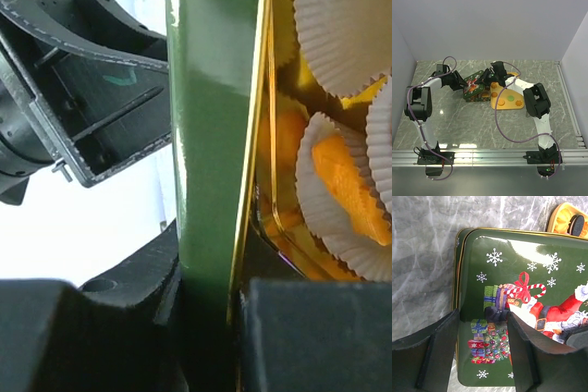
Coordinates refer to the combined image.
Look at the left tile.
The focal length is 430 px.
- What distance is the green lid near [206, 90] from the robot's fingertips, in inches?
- I'd put it at 3.3 in.
